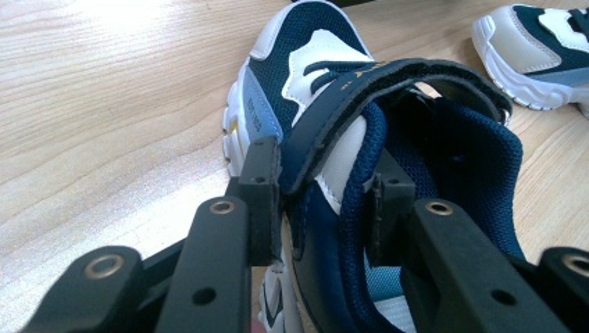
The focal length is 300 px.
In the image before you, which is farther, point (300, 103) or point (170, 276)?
point (300, 103)

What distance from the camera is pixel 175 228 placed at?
0.142m

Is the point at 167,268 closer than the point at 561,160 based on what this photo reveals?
Yes

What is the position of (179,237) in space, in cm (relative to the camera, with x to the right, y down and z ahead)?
(-5.4, 3.4, 14.1)

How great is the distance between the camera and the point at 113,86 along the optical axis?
6.50 inches

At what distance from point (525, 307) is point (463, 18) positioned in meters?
0.358

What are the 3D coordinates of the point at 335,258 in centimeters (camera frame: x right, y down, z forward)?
(1.1, 2.5, 8.1)

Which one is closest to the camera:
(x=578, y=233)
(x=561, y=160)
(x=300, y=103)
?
(x=300, y=103)

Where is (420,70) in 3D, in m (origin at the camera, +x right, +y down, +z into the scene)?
(0.033, -0.026, 0.079)

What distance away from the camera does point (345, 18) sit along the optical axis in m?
0.174

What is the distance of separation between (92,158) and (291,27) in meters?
0.120

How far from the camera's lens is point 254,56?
149mm

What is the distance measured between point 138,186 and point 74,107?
0.055 m

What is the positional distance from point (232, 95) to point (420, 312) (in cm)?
13.5

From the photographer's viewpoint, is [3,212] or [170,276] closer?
[170,276]

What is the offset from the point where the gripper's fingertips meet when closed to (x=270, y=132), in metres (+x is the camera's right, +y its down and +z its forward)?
(-0.014, -0.008, 0.008)

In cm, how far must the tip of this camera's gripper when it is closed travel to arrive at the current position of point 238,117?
5.7

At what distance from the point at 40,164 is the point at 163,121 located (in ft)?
0.189

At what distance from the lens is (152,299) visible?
0.200 feet

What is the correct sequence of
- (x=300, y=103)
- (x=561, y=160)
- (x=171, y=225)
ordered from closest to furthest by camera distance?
(x=300, y=103) < (x=171, y=225) < (x=561, y=160)

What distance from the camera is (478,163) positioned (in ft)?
0.295

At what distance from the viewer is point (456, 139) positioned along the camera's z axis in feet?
0.312

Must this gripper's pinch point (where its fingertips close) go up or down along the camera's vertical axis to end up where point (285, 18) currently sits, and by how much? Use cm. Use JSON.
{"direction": "up", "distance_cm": 7.5}

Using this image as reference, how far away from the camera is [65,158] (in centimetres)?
14.1

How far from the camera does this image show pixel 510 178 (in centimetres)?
8.4

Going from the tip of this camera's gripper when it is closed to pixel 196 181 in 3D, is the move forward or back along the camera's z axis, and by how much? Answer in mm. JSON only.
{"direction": "forward", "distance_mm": 48}
